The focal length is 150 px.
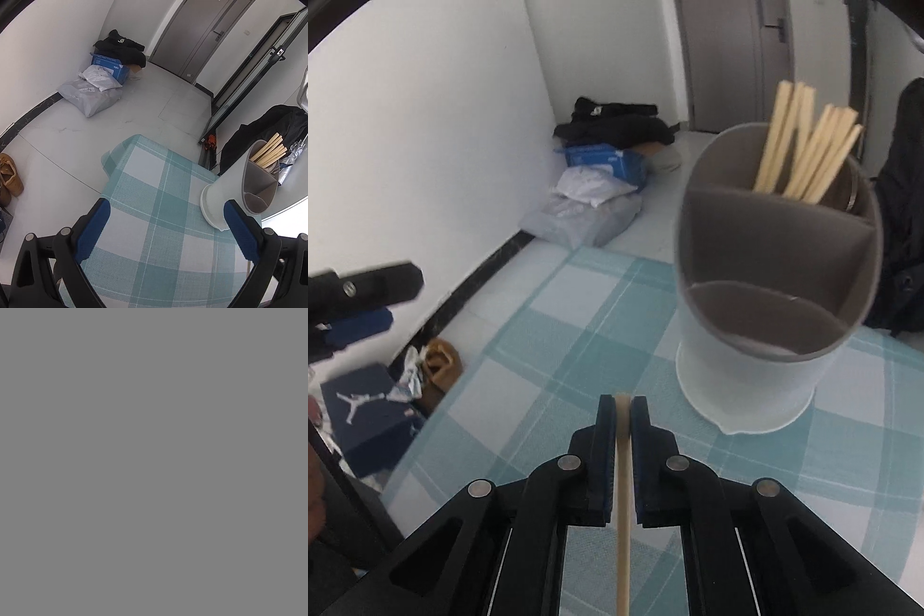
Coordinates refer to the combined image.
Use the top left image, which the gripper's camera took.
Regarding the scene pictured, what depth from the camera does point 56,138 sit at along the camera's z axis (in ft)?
2.254

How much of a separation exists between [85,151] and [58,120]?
1.026 feet

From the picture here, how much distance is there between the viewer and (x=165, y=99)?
141.6 centimetres

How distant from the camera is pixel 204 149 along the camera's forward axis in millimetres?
1104

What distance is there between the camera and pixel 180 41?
174.6 centimetres

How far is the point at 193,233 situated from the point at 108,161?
0.327 m

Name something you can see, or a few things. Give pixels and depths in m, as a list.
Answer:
- chopsticks (270, 151): 0.218 m
- holder (227, 192): 0.221 m
- blue box (121, 73): 1.042 m
- cloth (156, 189): 0.271 m

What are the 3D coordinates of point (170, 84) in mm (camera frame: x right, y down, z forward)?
(194, -909, 1754)

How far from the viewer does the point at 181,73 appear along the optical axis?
213.3 cm

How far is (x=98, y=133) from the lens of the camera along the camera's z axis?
2.710ft

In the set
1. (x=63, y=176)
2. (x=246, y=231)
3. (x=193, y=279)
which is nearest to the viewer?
(x=246, y=231)

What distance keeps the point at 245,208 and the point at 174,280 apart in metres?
0.168

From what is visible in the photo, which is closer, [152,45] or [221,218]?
[221,218]

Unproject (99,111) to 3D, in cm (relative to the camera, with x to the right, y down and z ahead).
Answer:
(-37.6, -28.9, 92.5)

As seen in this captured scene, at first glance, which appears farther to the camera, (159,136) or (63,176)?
(159,136)

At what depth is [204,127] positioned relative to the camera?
1.386 metres

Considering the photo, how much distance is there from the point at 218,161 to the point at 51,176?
1026mm

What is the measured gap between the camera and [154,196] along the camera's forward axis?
0.260 metres
